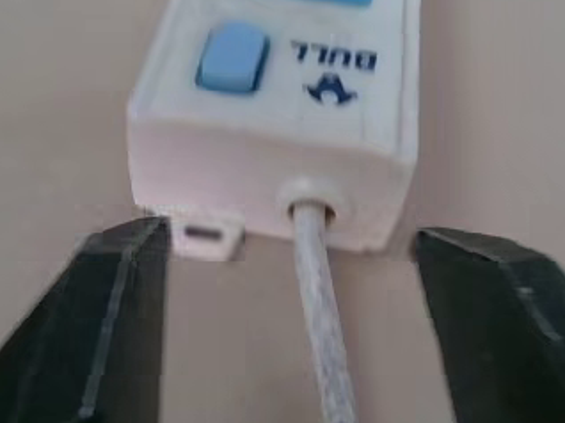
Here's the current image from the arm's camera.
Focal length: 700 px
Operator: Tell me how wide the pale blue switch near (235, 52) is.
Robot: 0.014 meters wide.
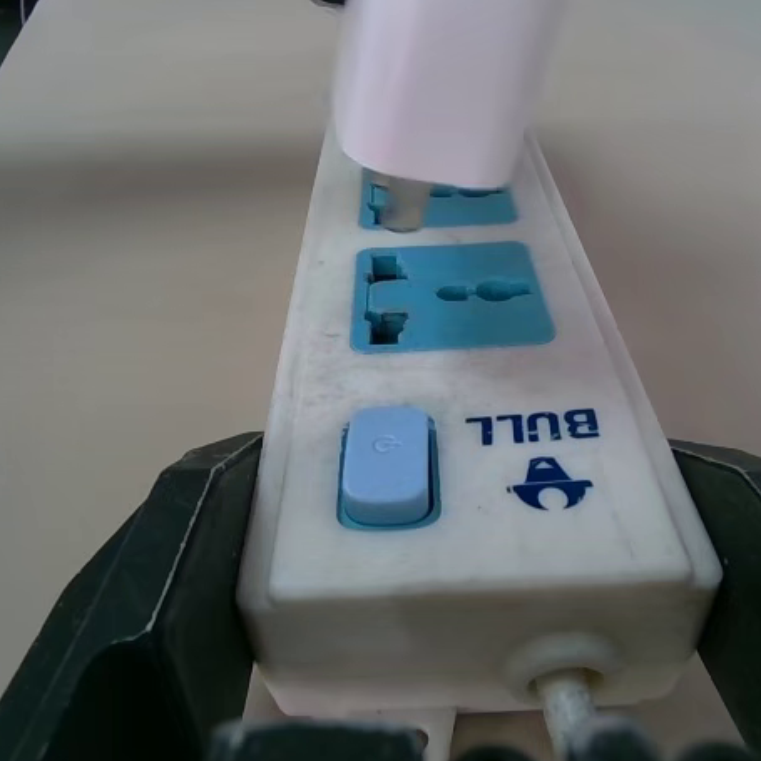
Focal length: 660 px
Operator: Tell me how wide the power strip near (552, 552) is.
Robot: 0.052 meters wide.
